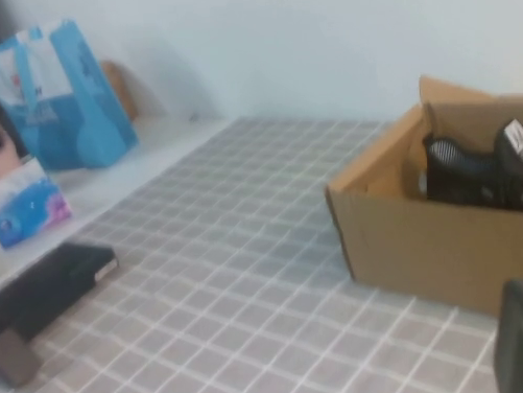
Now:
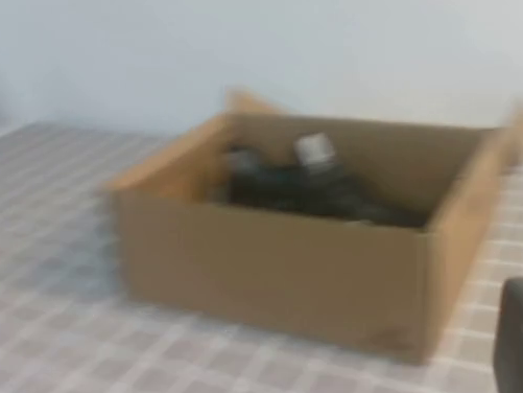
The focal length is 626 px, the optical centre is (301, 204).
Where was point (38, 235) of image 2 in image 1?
[268, 225]
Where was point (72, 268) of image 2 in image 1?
[303, 254]
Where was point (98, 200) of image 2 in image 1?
[311, 189]
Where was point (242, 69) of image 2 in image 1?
[429, 51]
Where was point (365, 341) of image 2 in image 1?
out of view
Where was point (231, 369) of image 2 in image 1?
[456, 345]
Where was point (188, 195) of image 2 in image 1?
[394, 185]
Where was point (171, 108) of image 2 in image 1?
[361, 93]
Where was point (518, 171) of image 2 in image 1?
out of view
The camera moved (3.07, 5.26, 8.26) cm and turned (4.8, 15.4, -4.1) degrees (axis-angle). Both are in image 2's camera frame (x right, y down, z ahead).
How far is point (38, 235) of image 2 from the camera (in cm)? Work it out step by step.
Match in image 1: (268, 225)
Lens distortion: small
Without the rotation = (268, 225) rotated by (-4.8, -15.4, 4.1) degrees = (88, 272)
Disparity in x = 88 - 38 = 50 px
Pixels from centre = 88 - 301 = -213 px
Depth = (focal length * move right - pixels from centre * move ahead) / disparity = (626 * 3.07 - (-213) * 8.26) / 50 = (1921.82 - (-1759.38)) / 50 = 3681.2 / 50 = 73.6 cm
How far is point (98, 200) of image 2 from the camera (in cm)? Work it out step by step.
Match in image 1: (311, 189)
Lens distortion: small
Without the rotation = (311, 189) rotated by (-4.8, -15.4, 4.1) degrees = (138, 237)
Disparity in x = 138 - 98 = 40 px
Pixels from centre = 138 - 301 = -163 px
Depth = (focal length * move right - pixels from centre * move ahead) / disparity = (626 * 3.07 - (-163) * 8.26) / 40 = (1921.82 - (-1346.38)) / 40 = 3268.2 / 40 = 81.7 cm
